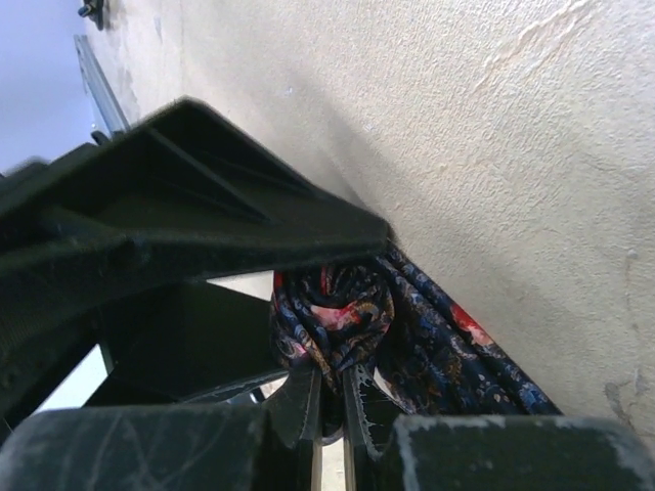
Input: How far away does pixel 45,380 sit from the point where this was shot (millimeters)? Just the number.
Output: 141
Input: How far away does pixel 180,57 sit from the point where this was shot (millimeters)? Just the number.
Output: 294
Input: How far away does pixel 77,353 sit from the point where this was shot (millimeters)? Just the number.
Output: 151
